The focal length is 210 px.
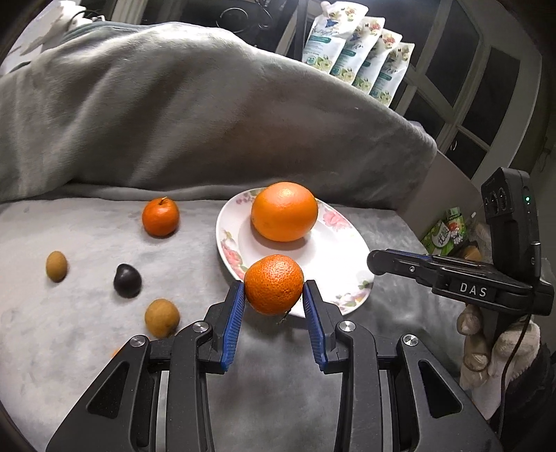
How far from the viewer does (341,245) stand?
0.851 ft

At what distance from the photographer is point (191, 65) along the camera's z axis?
0.502 feet

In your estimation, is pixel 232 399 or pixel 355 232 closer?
pixel 232 399

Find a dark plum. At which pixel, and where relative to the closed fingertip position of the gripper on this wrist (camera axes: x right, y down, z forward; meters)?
[128, 280], offset (-0.118, 0.005, 0.010)

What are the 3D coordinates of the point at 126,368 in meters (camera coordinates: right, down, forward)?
(-0.053, 0.050, 0.051)

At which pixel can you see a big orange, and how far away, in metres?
(284, 211), 0.207 metres

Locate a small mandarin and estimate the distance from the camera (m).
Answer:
(161, 217), 0.187 m

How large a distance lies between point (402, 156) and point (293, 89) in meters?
0.251

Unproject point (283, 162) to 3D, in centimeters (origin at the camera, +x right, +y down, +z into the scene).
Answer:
(1.3, -9.2, 27.8)

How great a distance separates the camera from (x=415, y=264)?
0.141 meters

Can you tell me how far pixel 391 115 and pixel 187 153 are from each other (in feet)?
0.989

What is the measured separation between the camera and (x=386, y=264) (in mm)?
165

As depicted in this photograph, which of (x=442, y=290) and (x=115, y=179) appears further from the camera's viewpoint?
(x=115, y=179)

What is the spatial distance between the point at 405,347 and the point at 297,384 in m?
0.114

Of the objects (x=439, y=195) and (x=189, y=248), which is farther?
(x=439, y=195)

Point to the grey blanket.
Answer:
(87, 313)

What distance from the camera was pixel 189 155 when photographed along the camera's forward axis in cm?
22.4

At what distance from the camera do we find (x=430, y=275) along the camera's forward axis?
0.120m

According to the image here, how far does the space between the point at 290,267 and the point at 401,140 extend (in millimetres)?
331

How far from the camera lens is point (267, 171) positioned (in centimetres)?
28.3

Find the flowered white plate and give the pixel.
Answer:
(334,250)

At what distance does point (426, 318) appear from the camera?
0.223 meters
